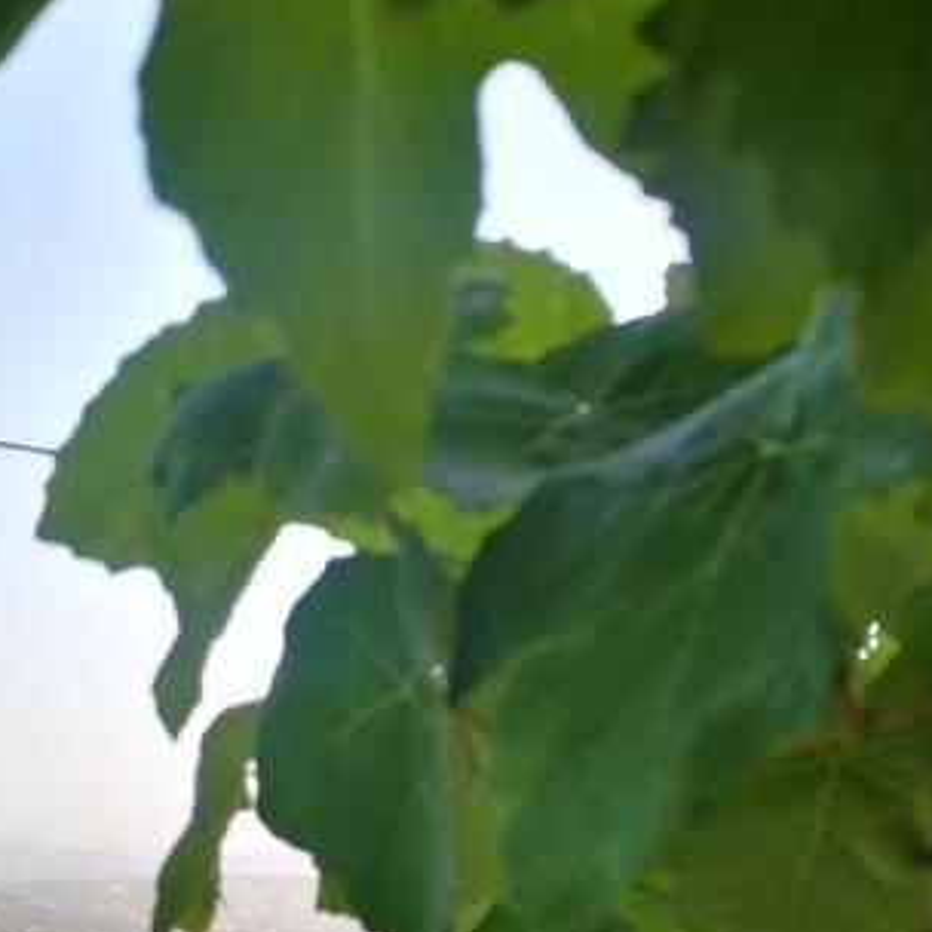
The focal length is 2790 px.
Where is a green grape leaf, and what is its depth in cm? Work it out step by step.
Pixel: (666, 620)
Opposite edges: (513, 884), (844, 332)
Size in pixels = sqrt((844 - 513)^2 + (884 - 332)^2) = 644 px
Physical size: about 14.7 cm
Depth = focal length * physical size / size in pixels = 2790 * 14.7 / 644 = 63.7 cm
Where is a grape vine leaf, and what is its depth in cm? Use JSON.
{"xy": [332, 78], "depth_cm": 52.1}
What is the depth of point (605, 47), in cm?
59.3
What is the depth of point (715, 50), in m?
0.453
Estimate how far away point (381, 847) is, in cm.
83.2
